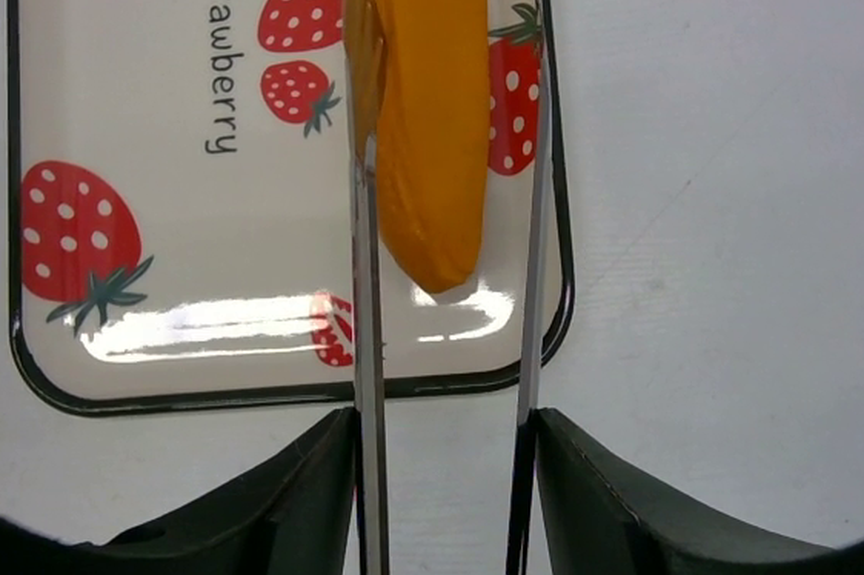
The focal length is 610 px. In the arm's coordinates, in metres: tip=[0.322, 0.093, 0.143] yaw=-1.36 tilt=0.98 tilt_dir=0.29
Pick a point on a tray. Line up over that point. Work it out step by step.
Tray: pixel (180, 194)
Going straight down, the gripper lands at: (478, 392)
Gap right in the picture ~ -0.147 m
Gap up in the picture ~ 0.096 m
Picture right, in the arm's axes = (cos(yaw), sin(yaw)) = (cos(-1.36), sin(-1.36)) = (0.209, -0.978)
Picture up, in the arm's axes = (-sin(yaw), cos(yaw)) = (0.978, 0.209)
Move = gap right * picture right + gap up * picture up = -0.147 * (0.209, -0.978) + 0.096 * (0.978, 0.209) = (0.063, 0.164) m
Target = tip + move = (0.322, 0.093) + (0.063, 0.164) = (0.385, 0.257) m
Length of the move = sqrt(0.063**2 + 0.164**2) = 0.176 m
Lined up to begin with (within 0.02 m)? 0.176 >= 0.02, so no
